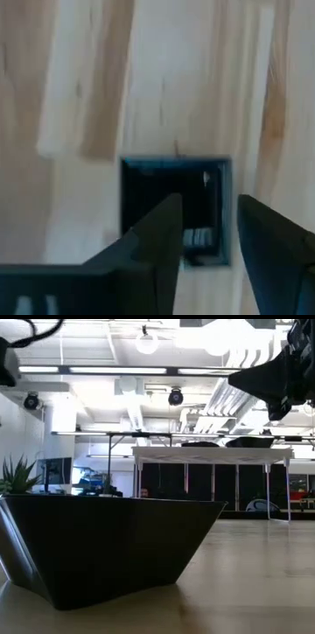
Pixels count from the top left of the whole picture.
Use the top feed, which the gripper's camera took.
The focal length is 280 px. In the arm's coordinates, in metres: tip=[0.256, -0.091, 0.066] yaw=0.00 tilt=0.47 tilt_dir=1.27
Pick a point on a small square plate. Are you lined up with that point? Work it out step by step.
Small square plate: pixel (155, 189)
Spot straight below the gripper: (191, 203)
Gap right in the picture ≈ -0.021 m
Gap up in the picture ≈ 0.009 m
Picture right, in the arm's axes = (cos(yaw), sin(yaw)) = (cos(0.00), sin(0.00)) = (1.000, 0.000)
Picture up, in the arm's axes = (-sin(yaw), cos(yaw)) = (0.000, 1.000)
Move = gap right × picture right + gap up × picture up = -0.021 × (1.000, 0.000) + 0.009 × (0.000, 1.000) = (-0.021, 0.009) m
New position = tip + move = (0.256, -0.091) + (-0.021, 0.009) = (0.235, -0.082) m
Distance to move = √((-0.021)² + 0.009²) = 0.023 m
Lined up (within 0.02 m)? 0.023 ≥ 0.02, so no
